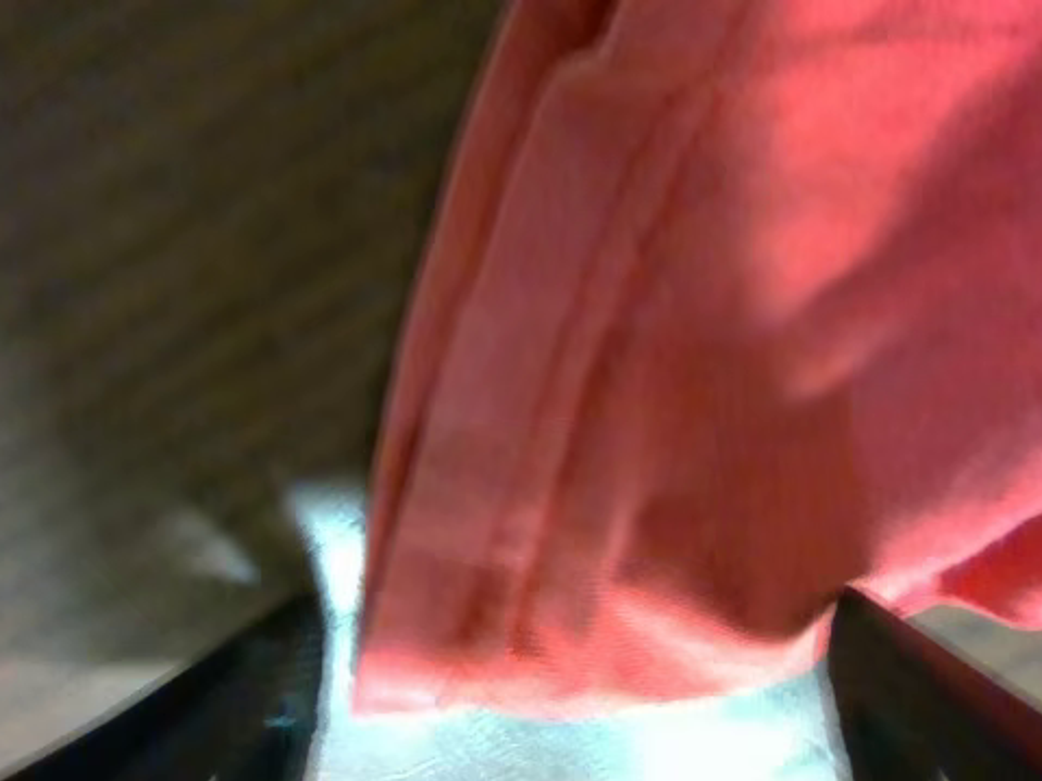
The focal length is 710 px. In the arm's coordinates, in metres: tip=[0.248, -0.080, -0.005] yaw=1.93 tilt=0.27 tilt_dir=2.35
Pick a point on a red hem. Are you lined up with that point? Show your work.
Red hem: at (466, 484)
Going straight down, the gripper lands at: (566, 647)
Error right in the picture ≈ -0.011 m
Error up in the picture ≈ 0.024 m
Picture right, in the arm's axes = (cos(yaw), sin(yaw)) = (cos(1.93), sin(1.93)) = (-0.352, 0.936)
Picture up, in the arm's axes = (-sin(yaw), cos(yaw)) = (-0.936, -0.352)
Move = error right × picture right + error up × picture up = -0.011 × (-0.352, 0.936) + 0.024 × (-0.936, -0.352) = (-0.019, -0.019) m
Target = tip + move = (0.248, -0.080) + (-0.019, -0.019) = (0.229, -0.099) m
Distance to move = √((-0.019)² + (-0.019)²) = 0.027 m
Lined up (within 0.02 m)? 0.027 ≥ 0.02, so no
